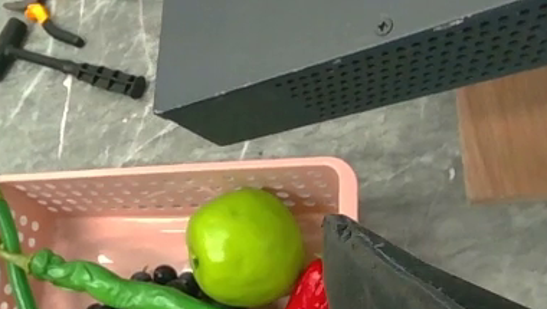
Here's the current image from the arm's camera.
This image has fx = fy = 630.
Do you have the basket in sight? Yes.
Straight-line distance, pixel (x=524, y=39) to pixel (x=376, y=193) in m? Roughly is fine. Leave out the unit. 0.28
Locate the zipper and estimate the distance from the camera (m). Not visible.
In this photo, does pixel (x=541, y=118) lie less than 1 m from the point the shot was taken from? Yes.
